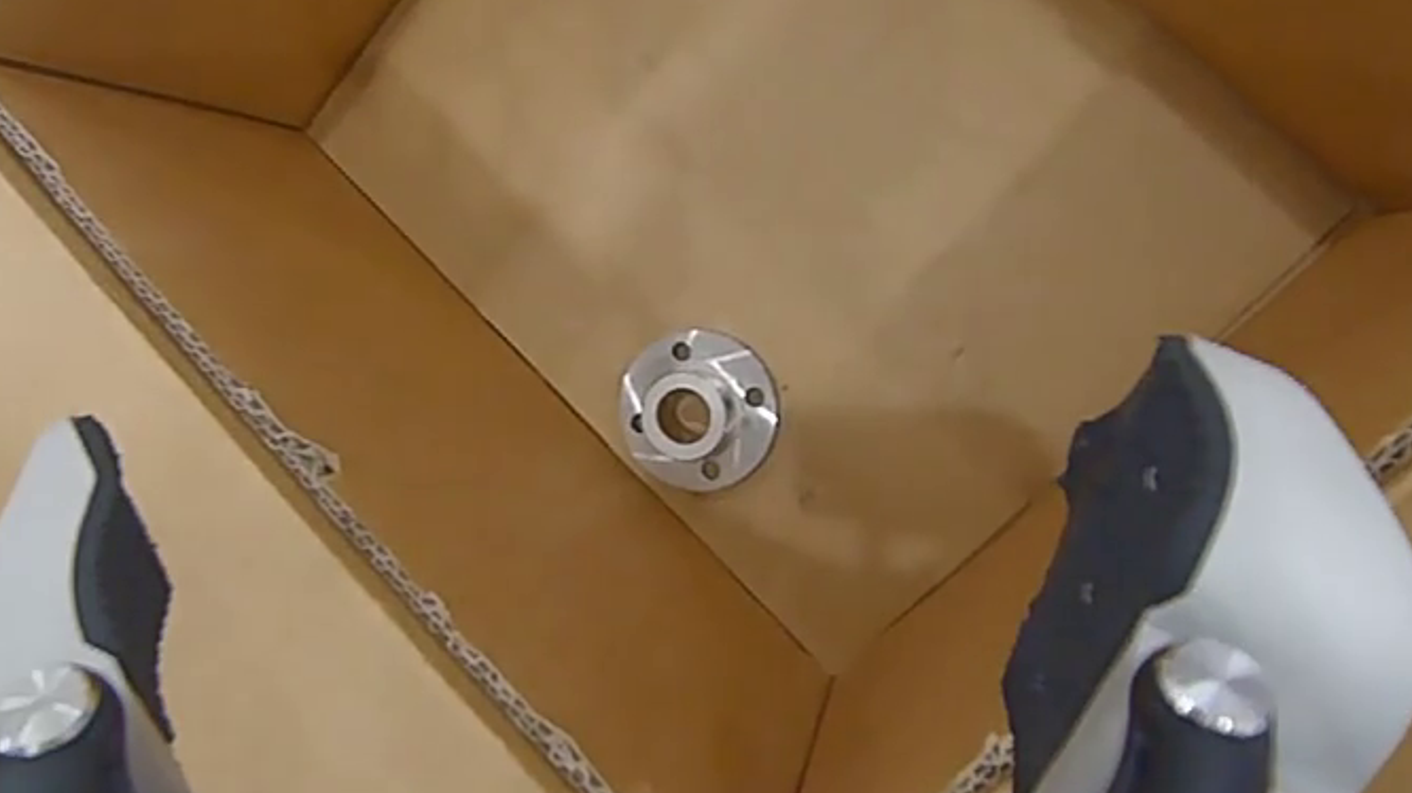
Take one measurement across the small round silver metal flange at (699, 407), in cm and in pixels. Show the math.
Actual size ~ 5.7 cm
Endpoints: (699, 329), (699, 495)
Size in pixels = 495 - 329 = 166 px
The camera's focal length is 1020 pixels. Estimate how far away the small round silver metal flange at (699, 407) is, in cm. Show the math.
Depth = focal length * actual size / size in pixels = 1020 * 5.7 / 166 = 35.0 cm
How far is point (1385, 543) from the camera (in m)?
0.079
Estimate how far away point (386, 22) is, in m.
0.377
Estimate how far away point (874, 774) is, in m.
0.236
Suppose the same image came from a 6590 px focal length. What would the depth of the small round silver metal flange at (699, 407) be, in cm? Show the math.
Depth = focal length * actual size / size in pixels = 6590 * 5.7 / 166 = 226.3 cm
